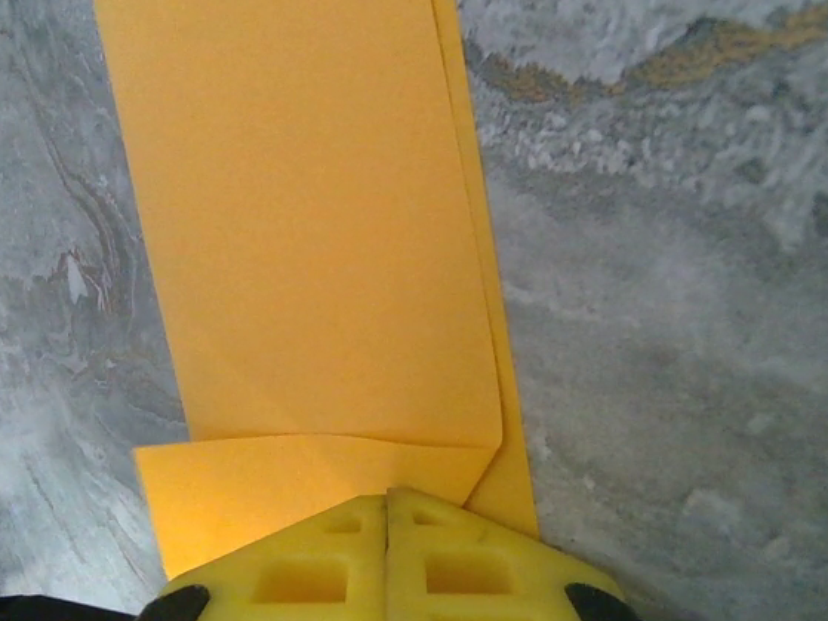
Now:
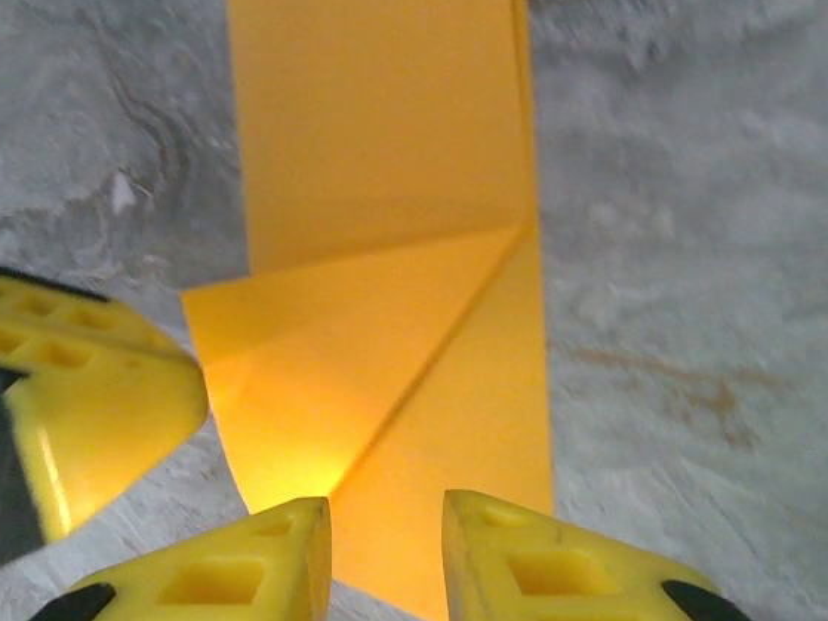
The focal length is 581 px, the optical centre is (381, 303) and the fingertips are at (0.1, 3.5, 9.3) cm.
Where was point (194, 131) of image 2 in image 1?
[127, 220]
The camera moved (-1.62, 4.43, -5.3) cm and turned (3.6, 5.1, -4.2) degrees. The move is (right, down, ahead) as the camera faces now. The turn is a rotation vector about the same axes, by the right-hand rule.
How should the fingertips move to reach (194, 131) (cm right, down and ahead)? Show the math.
Match in image 1: (127, 220)
Lens distortion: small
With the camera's turn undone = (127, 220) rotated by (-3.6, -5.1, 4.2) degrees = (71, 233)
Shift in x = 71 - 194 = -123 px
Pixels from centre = 71 - 381 = -310 px
Depth = (focal length * move right - pixels from centre * move ahead) / shift = (581 * (-1.62) - (-310) * (-5.3)) / (-123) = (-941.22 - 1643) / (-123) = -2584.22 / (-123) = 21.0 cm
Right of the camera = (x - centre x) * depth / focal length = (194 - 381) * 21.0 / 581 = -6.8 cm
Down from the camera = (y - centre y) * depth / focal length = (131 - 303) * 21.0 / 581 = -6.2 cm
Offset = (right, down, depth) - fingertips = (-6.8, -6.2, 21.0) - (0.1, 3.5, 9.3) = (-6.9, -9.7, 11.7) cm
Between the fingers? no
